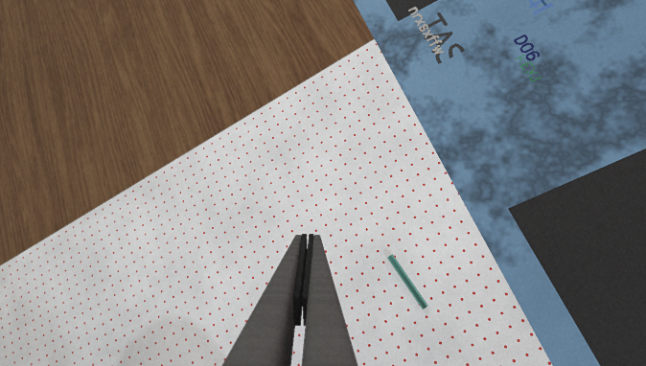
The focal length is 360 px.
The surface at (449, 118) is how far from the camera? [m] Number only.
0.254

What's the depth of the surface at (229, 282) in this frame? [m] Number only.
0.279

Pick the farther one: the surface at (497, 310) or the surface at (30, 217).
surface at (30, 217)

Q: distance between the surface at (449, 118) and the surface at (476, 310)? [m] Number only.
0.130

